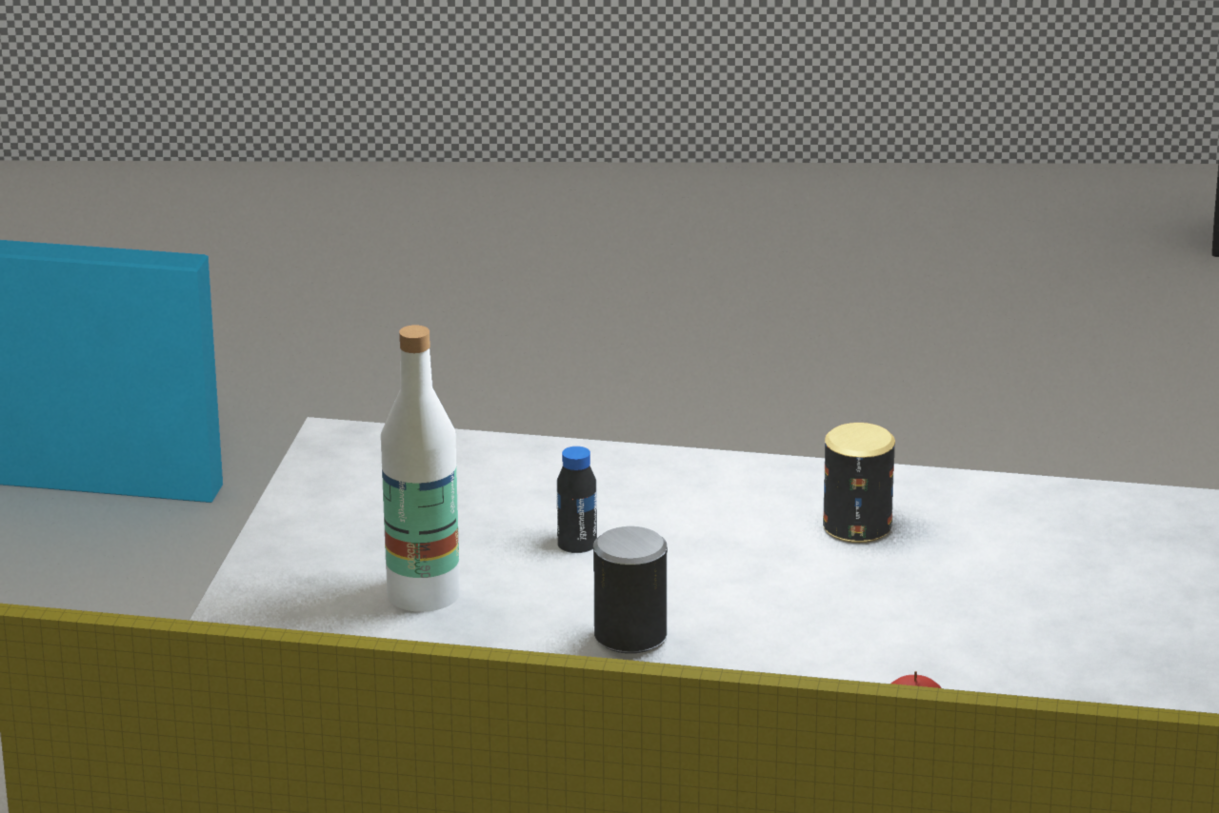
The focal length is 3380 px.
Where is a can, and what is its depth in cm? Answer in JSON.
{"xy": [858, 482], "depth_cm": 355.5}
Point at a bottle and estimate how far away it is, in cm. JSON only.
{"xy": [576, 502], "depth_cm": 354.8}
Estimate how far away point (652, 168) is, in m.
6.215
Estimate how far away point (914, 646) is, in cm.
340.0
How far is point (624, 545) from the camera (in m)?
3.365
